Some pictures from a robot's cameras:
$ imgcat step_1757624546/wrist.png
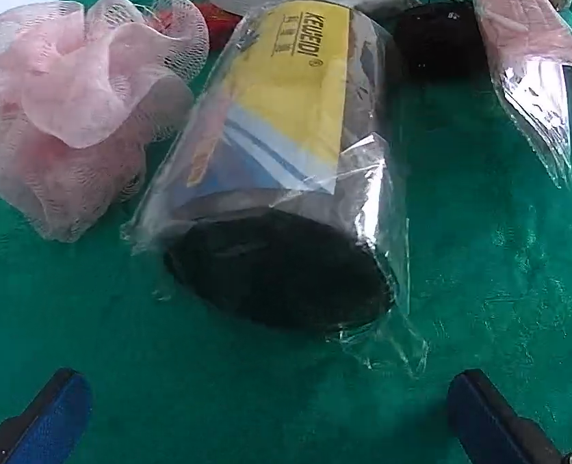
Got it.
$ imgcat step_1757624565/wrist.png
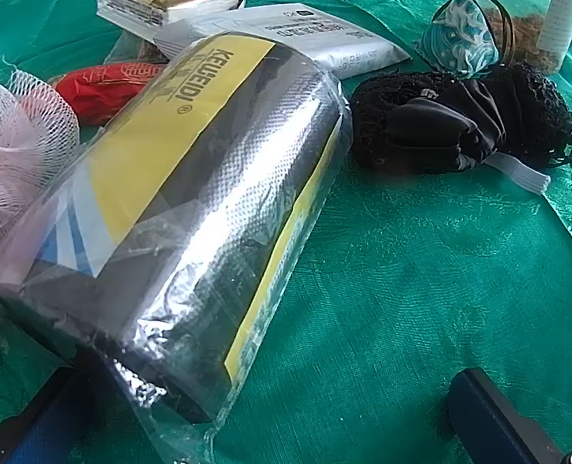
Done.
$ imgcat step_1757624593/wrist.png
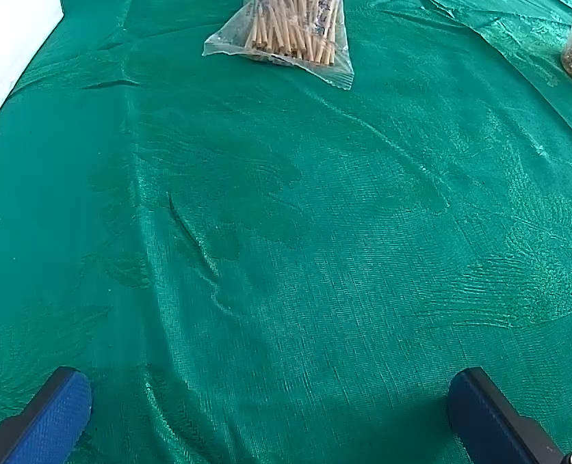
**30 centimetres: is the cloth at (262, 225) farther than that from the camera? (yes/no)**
No.

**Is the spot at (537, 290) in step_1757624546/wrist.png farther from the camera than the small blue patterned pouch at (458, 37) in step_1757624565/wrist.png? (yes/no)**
No.

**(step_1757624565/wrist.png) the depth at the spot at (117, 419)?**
10 centimetres.

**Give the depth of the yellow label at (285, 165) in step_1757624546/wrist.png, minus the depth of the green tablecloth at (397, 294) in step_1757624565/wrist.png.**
-4 centimetres.

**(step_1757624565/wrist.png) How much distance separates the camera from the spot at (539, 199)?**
16 centimetres.

